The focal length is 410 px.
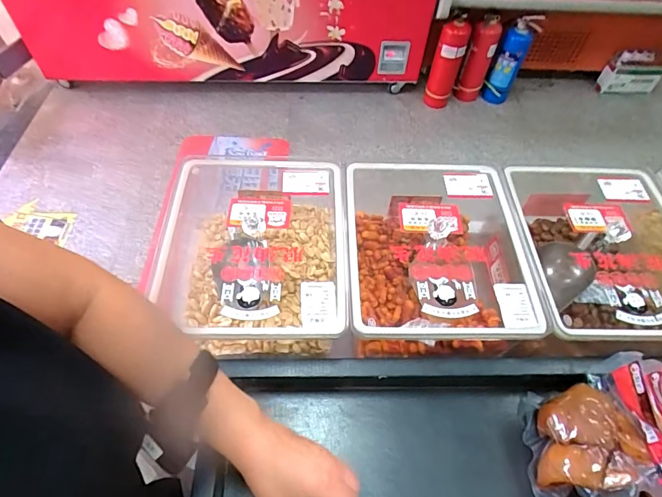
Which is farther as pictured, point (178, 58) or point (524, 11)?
point (178, 58)

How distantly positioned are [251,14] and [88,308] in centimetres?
150.6

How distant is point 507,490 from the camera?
0.502m

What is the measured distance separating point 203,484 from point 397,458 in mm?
236

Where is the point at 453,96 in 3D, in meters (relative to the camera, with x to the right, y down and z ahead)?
(0.525, -0.654, 1.780)

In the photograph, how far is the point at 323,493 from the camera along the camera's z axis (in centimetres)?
37.8

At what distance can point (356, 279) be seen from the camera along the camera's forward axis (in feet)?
1.716

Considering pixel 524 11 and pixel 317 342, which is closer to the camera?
pixel 317 342

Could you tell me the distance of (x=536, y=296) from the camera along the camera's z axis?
1.726ft

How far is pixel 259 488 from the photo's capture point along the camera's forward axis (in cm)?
38.2

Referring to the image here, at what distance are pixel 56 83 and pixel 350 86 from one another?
127.5cm

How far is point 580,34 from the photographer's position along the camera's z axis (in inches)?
60.29

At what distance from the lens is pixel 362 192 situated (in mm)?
680

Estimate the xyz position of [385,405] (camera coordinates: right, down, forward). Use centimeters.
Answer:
(7.4, 21.1, 55.7)

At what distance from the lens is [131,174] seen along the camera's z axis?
5.441ft

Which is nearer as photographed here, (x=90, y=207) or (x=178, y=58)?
(x=90, y=207)

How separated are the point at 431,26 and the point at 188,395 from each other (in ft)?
5.272

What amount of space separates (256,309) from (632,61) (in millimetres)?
1832

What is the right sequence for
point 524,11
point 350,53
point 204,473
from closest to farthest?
point 204,473
point 524,11
point 350,53

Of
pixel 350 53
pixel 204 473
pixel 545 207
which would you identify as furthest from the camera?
pixel 350 53

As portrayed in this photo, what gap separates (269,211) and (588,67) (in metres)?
1.735

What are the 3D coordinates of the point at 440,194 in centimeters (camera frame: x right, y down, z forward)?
(18.3, -9.0, 69.5)

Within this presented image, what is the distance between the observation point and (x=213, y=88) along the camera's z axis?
1.861 m
